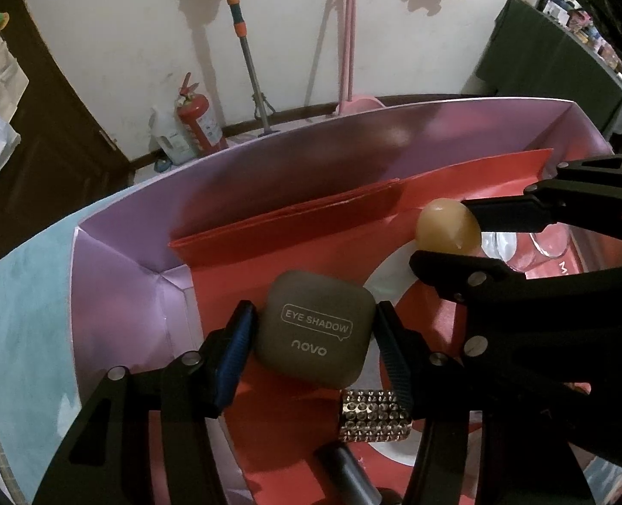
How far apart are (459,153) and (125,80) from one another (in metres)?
1.095

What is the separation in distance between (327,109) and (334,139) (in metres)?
1.160

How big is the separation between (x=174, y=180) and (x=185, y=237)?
3.8 cm

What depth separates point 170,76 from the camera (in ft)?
2.352

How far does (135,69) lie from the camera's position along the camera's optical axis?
0.623 metres

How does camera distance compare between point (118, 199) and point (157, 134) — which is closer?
point (118, 199)

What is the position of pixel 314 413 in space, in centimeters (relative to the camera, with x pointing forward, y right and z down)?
(11.1, 0.2, 7.8)

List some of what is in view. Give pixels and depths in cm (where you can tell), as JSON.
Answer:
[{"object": "rhinestone-studded cylinder", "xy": [376, 416], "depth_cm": 9.1}, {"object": "lilac-walled box", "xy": [114, 266], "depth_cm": 10.2}, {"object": "grey-brown eye shadow case", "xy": [316, 331], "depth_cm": 10.1}, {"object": "dark tube", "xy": [350, 476]}, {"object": "ball", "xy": [449, 228], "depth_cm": 11.4}]

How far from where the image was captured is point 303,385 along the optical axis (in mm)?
116

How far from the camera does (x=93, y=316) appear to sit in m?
0.080

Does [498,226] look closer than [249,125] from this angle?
Yes

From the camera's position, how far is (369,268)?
13.3 cm

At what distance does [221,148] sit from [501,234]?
1.098 metres

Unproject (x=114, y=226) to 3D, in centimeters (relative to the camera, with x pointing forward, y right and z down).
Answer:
(8.7, -8.1, -1.0)

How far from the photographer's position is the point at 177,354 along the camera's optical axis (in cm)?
12.2

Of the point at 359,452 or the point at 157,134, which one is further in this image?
the point at 157,134

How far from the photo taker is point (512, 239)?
13.2 cm

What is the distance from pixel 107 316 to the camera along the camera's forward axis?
0.294 ft
